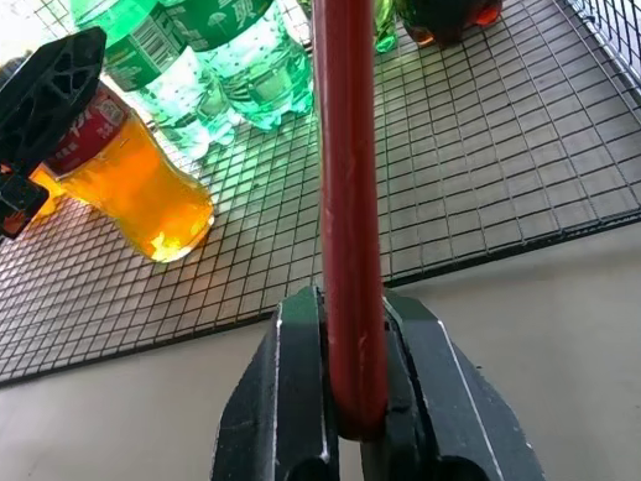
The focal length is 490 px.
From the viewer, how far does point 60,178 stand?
0.228 m

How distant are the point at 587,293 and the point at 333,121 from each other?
13.1cm

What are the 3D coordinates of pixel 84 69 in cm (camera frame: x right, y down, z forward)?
(-10.2, -7.4, 20.7)

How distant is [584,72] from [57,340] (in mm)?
312

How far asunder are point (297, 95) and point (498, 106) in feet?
0.452

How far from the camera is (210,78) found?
336 millimetres

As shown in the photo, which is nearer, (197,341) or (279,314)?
(279,314)

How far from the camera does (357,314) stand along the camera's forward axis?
62 mm

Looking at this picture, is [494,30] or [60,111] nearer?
[60,111]

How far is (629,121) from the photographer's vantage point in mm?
199

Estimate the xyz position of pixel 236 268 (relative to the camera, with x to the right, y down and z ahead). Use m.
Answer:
(-0.043, 0.015, 0.250)

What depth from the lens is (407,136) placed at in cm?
26.1

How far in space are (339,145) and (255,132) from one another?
30.6 cm

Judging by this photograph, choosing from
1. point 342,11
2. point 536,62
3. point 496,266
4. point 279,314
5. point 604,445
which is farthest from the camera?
point 536,62

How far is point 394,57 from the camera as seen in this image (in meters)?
0.329

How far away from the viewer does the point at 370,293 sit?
62 mm

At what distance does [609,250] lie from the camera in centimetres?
16.4

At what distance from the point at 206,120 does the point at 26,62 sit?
0.531 feet

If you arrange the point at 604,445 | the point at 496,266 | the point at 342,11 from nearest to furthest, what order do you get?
the point at 342,11
the point at 604,445
the point at 496,266

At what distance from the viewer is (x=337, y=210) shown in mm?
61

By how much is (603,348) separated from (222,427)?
127 millimetres

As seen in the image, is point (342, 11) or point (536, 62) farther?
point (536, 62)

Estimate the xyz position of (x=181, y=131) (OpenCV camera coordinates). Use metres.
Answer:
(-0.099, -0.077, 0.346)
